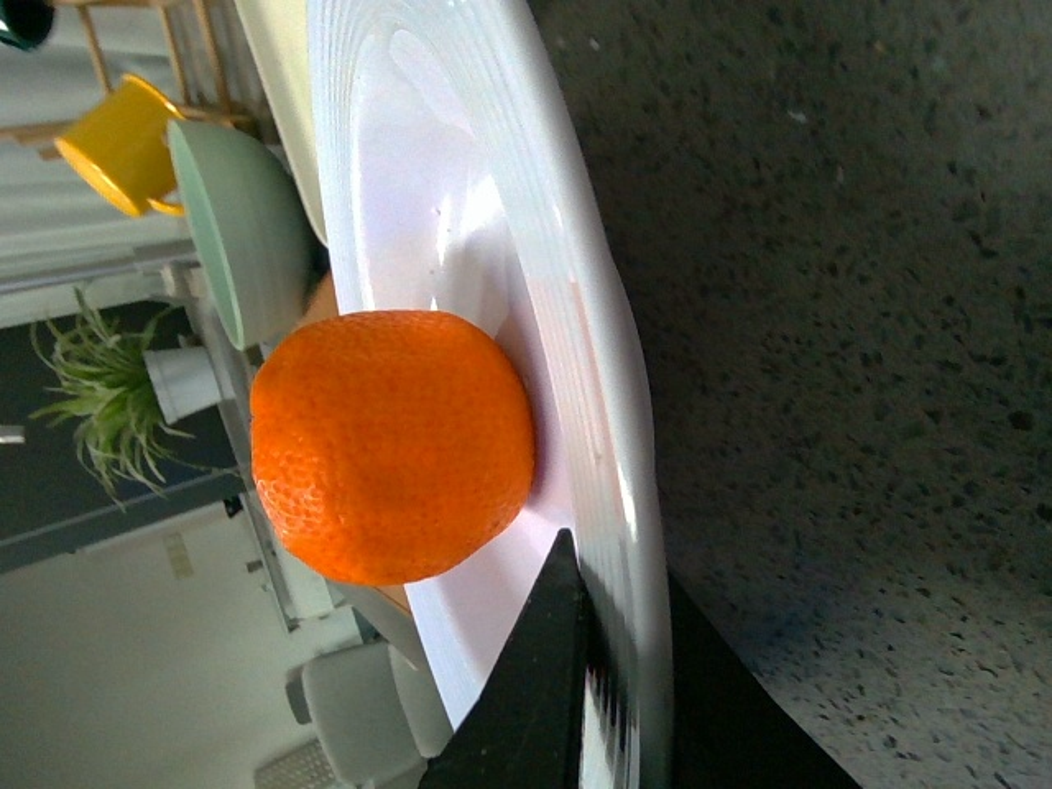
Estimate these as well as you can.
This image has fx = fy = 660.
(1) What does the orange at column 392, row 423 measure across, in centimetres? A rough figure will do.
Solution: 6 cm
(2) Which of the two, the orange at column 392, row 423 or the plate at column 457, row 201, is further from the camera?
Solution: The plate
